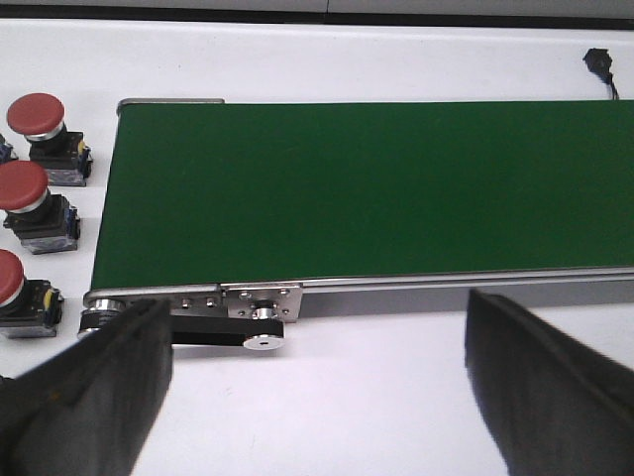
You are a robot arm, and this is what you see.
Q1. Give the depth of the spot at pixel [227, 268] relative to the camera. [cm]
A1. 30.5 cm

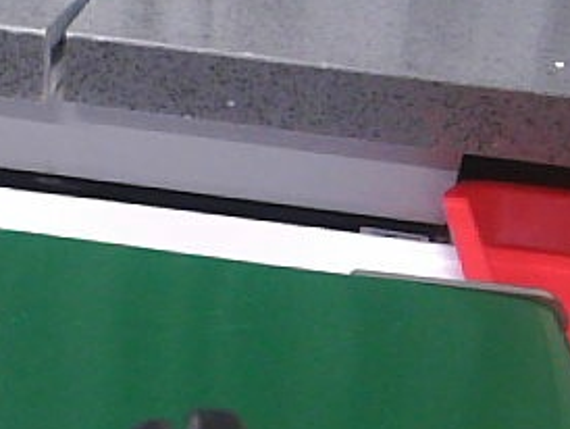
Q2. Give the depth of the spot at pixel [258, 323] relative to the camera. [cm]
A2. 34.8 cm

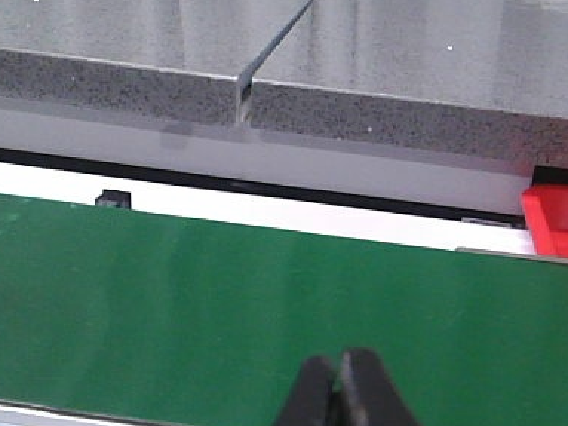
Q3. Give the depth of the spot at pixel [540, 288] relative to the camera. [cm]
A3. 34.9 cm

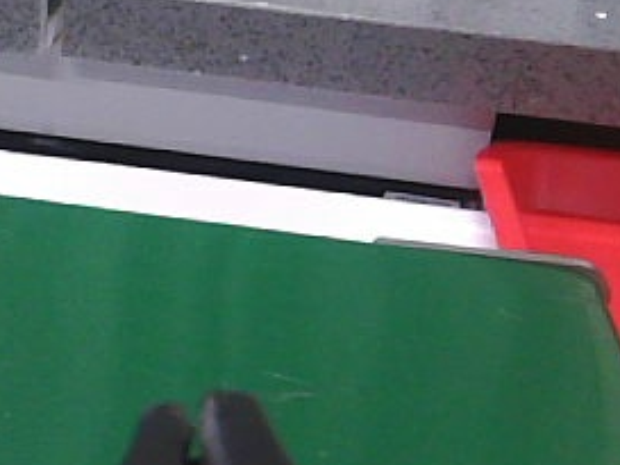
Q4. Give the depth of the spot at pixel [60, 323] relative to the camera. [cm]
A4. 32.2 cm

